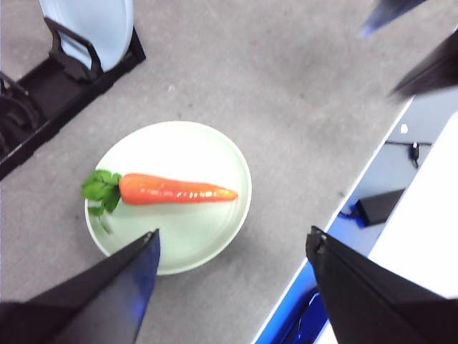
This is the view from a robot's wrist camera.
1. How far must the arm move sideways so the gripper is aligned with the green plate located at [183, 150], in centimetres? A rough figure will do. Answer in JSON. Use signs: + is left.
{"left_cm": 7}
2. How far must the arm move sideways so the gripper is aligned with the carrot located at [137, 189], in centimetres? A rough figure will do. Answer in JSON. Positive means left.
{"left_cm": 12}
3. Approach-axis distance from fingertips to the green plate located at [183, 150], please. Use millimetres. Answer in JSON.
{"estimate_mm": 302}
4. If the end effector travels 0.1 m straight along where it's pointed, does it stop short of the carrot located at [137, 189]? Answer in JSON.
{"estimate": true}
